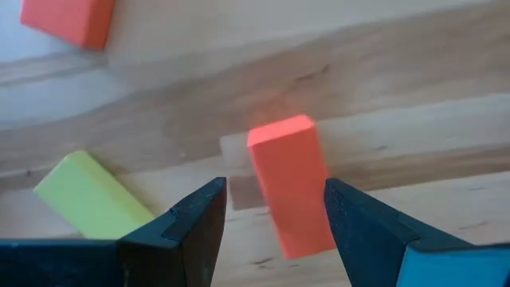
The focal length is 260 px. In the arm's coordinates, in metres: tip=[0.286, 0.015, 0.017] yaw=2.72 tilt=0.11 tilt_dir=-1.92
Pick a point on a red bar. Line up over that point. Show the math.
Red bar: pixel (291, 187)
Going straight down, the gripper lands at: (279, 186)
Gap right in the image ≈ 0.005 m
Gap up in the image ≈ -0.001 m
Image right, in the arm's axes = (cos(yaw), sin(yaw)) = (cos(2.72), sin(2.72)) = (-0.912, 0.409)
Image up, in the arm's axes = (-sin(yaw), cos(yaw)) = (-0.409, -0.912)
Move = gap right × image right + gap up × image up = 0.005 × (-0.912, 0.409) + (-0.001) × (-0.409, -0.912) = (-0.004, 0.003) m
Goal = tip + move = (0.286, 0.015) + (-0.004, 0.003) = (0.282, 0.018) m
Distance to move = √((-0.004)² + 0.003²) = 0.005 m
Lined up before the move (within 0.02 m)? 0.005 < 0.02, so yes
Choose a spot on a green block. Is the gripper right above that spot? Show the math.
Green block: pixel (91, 202)
Going straight down, the gripper lands at: (279, 186)
Gap right in the image ≈ -0.099 m
Gap up in the image ≈ -0.017 m
Image right, in the arm's axes = (cos(yaw), sin(yaw)) = (cos(2.72), sin(2.72)) = (-0.912, 0.409)
Image up, in the arm's axes = (-sin(yaw), cos(yaw)) = (-0.409, -0.912)
Move = gap right × image right + gap up × image up = -0.099 × (-0.912, 0.409) + (-0.017) × (-0.409, -0.912) = (0.097, -0.025) m
Goal = tip + move = (0.286, 0.015) + (0.097, -0.025) = (0.383, -0.010) m
Distance to move = √(0.097² + (-0.025)²) = 0.100 m
Lined up (within 0.02 m)? 0.100 ≥ 0.02, so no
